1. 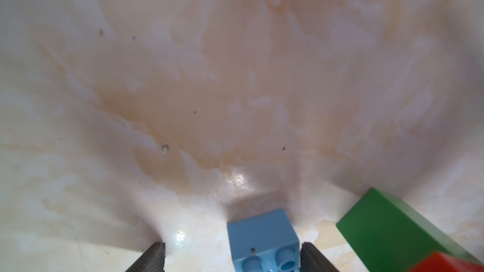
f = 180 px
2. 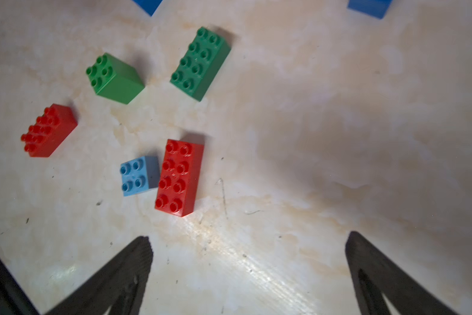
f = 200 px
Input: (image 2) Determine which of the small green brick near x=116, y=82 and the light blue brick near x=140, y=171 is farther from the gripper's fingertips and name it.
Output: The small green brick
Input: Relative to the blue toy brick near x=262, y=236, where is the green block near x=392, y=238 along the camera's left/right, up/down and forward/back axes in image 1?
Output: Right: 6.3 cm, then down: 0.1 cm, then forward: 0.2 cm
